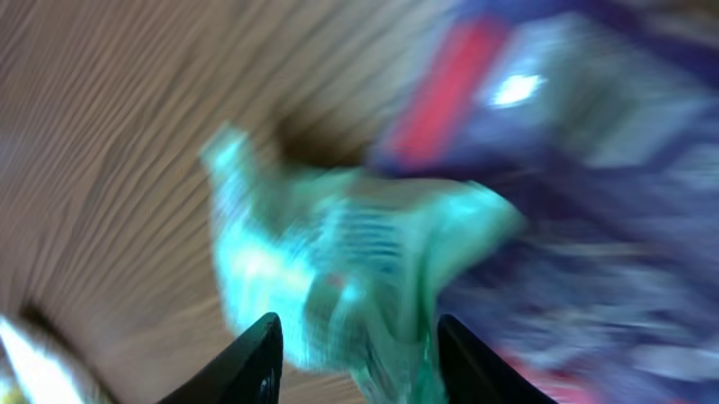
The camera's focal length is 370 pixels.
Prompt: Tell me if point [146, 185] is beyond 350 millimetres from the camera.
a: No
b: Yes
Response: a

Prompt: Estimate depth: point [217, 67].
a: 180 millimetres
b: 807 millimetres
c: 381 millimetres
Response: a

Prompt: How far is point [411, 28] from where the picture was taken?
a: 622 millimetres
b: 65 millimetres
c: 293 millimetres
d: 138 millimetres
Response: d

